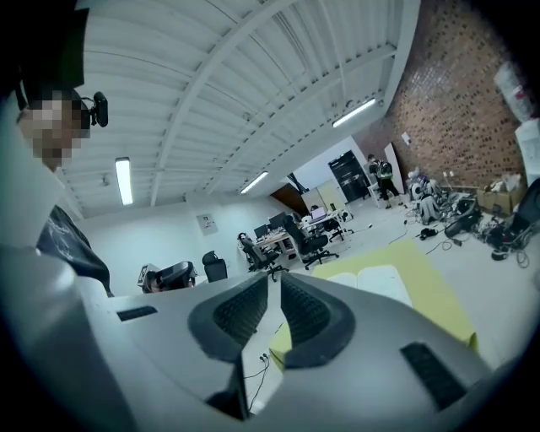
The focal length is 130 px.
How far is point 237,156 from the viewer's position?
8.782 ft

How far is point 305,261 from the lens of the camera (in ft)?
8.639

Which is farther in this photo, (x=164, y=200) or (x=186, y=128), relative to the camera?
(x=164, y=200)

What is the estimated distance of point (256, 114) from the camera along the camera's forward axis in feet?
6.178

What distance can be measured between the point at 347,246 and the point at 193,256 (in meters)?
3.499

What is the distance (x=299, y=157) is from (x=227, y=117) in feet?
9.183

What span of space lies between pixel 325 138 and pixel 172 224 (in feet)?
15.848

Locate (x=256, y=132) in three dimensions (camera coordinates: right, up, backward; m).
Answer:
(-0.304, 1.588, -2.296)

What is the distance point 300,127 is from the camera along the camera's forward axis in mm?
2762

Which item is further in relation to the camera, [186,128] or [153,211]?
[153,211]

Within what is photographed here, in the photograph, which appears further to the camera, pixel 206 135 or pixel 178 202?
pixel 178 202

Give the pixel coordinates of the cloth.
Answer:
(434, 291)

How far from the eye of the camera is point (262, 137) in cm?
227.5

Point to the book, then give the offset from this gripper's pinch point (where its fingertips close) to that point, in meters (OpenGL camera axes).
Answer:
[371, 283], offset (0.364, -0.200, -0.250)

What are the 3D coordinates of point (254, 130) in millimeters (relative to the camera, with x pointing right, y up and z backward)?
(-350, 1619, -2250)

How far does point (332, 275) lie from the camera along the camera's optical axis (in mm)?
607

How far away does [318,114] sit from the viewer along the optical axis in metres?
2.431

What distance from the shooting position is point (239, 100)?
1.478 metres

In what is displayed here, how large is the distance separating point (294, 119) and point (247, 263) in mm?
4025
